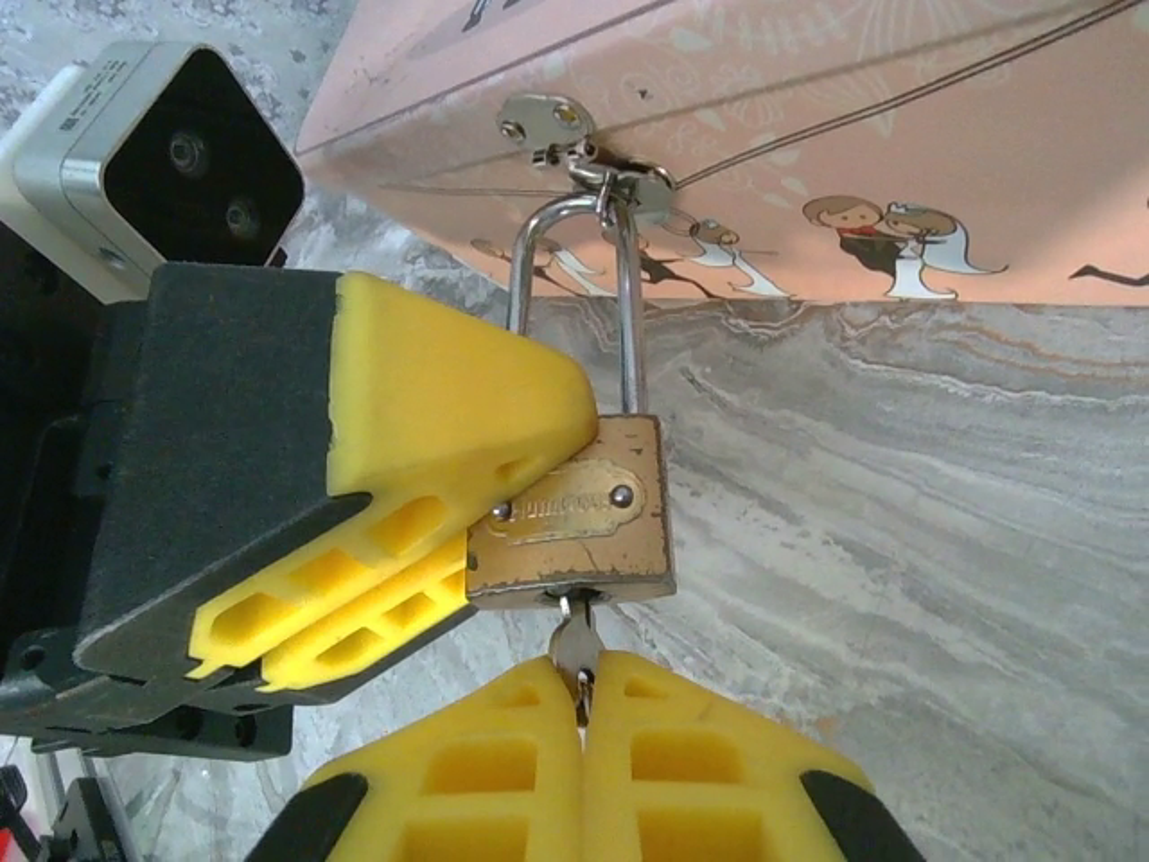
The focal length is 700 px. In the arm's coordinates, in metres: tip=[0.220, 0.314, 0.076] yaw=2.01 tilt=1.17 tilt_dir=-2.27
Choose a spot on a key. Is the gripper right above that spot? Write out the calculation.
Key: pixel (575, 643)
Going straight down, the gripper lands at: (809, 737)
Gap right in the image ≈ 0.003 m
Gap up in the image ≈ 0.006 m
Image right, in the arm's axes = (cos(yaw), sin(yaw)) = (cos(2.01), sin(2.01)) = (-0.425, 0.905)
Image up, in the arm's axes = (-sin(yaw), cos(yaw)) = (-0.905, -0.425)
Move = gap right × image right + gap up × image up = 0.003 × (-0.425, 0.905) + 0.006 × (-0.905, -0.425) = (-0.007, 0.000) m
Target = tip + move = (0.220, 0.314) + (-0.007, 0.000) = (0.213, 0.314) m
Distance to move = √((-0.007)² + 0.000²) = 0.007 m
Lined up (within 0.02 m)? 0.007 < 0.02, so yes
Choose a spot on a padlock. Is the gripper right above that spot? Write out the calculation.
Padlock: pixel (578, 512)
Going straight down, the gripper lands at: (809, 737)
Gap right in the image ≈ 0.005 m, ignoring height (the point only appears left of the landing spot because of the viewpoint)
Gap up in the image ≈ 0.024 m
Image right, in the arm's axes = (cos(yaw), sin(yaw)) = (cos(2.01), sin(2.01)) = (-0.425, 0.905)
Image up, in the arm's axes = (-sin(yaw), cos(yaw)) = (-0.905, -0.425)
Move = gap right × image right + gap up × image up = 0.005 × (-0.425, 0.905) + 0.024 × (-0.905, -0.425) = (-0.024, -0.006) m
Target = tip + move = (0.220, 0.314) + (-0.024, -0.006) = (0.196, 0.308) m
Distance to move = √((-0.024)² + (-0.006)²) = 0.025 m
Lined up (within 0.02 m)? 0.025 ≥ 0.02, so no
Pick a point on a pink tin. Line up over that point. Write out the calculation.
Pink tin: pixel (862, 108)
Going straight down, the gripper lands at: (809, 737)
Gap right in the image ≈ 0.055 m
Gap up in the image ≈ 0.068 m
Image right, in the arm's axes = (cos(yaw), sin(yaw)) = (cos(2.01), sin(2.01)) = (-0.425, 0.905)
Image up, in the arm's axes = (-sin(yaw), cos(yaw)) = (-0.905, -0.425)
Move = gap right × image right + gap up × image up = 0.055 × (-0.425, 0.905) + 0.068 × (-0.905, -0.425) = (-0.085, 0.021) m
Target = tip + move = (0.220, 0.314) + (-0.085, 0.021) = (0.135, 0.335) m
Distance to move = √((-0.085)² + 0.021²) = 0.088 m
Lined up before the move (within 0.02 m)? 0.088 ≥ 0.02, so no
